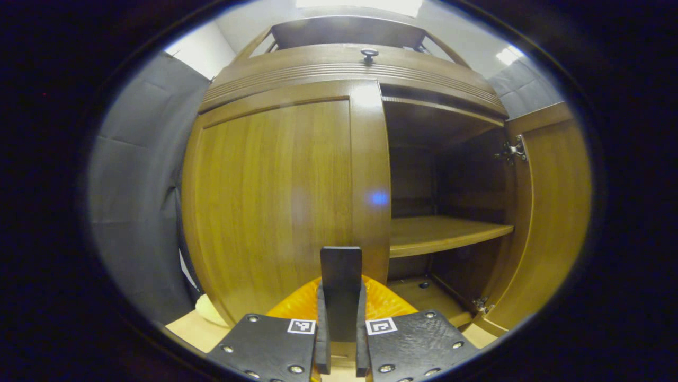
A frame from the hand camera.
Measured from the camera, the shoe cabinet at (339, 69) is 5.8 inches away.
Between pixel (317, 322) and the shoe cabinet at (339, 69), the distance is 10.2 inches.
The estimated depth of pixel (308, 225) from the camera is 5.2 inches.
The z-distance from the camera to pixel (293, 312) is 3.0 inches.
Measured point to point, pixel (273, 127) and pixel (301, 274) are 5.9 inches apart.
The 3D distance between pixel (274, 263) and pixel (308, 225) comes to 2.1 inches.
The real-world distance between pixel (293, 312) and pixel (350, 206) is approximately 3.8 inches.
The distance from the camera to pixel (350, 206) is 5.1 inches.
